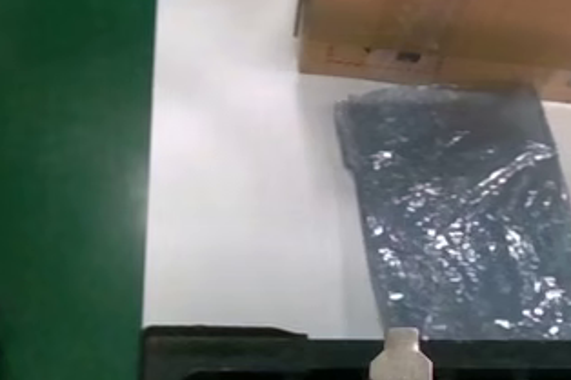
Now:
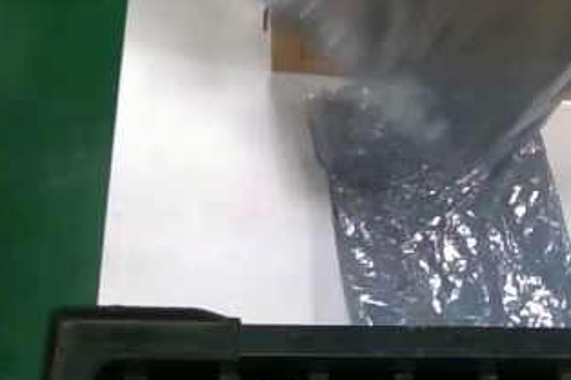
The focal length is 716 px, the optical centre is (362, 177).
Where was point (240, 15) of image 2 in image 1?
[270, 20]
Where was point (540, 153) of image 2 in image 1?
[554, 158]
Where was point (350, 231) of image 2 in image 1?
[377, 233]
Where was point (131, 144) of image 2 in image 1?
[168, 146]
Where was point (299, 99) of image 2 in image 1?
[326, 102]
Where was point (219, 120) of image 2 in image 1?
[250, 122]
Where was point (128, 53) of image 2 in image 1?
[160, 56]
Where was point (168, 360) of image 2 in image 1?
[242, 372]
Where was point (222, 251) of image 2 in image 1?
[258, 251]
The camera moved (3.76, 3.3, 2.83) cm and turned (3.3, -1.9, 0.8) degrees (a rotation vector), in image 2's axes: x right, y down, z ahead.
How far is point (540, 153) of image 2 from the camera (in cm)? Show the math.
In image 1: (554, 158)
Lens distortion: small
Without the rotation = (554, 158) rotated by (-3.3, 1.9, -0.8) degrees = (580, 196)
Disparity in y = 196 - 153 = 43 px
Pixels from centre = 196 - 177 = 19 px
Depth = (focal length * move down - pixels from centre * move ahead) / disparity = (716 * 3.3 - 19 * 2.83) / 43 = (2362.8 - 53.77) / 43 = 2309.03 / 43 = 53.7 cm
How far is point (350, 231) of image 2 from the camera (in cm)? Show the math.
In image 1: (377, 233)
Lens distortion: small
Without the rotation = (377, 233) rotated by (-3.3, 1.9, -0.8) degrees = (402, 274)
Disparity in x = 402 - 350 = 52 px
Pixels from centre = 402 - 362 = 40 px
Depth = (focal length * move right - pixels from centre * move ahead) / disparity = (716 * 3.76 - 40 * 2.83) / 52 = (2692.16 - 113.2) / 52 = 2578.96 / 52 = 49.6 cm
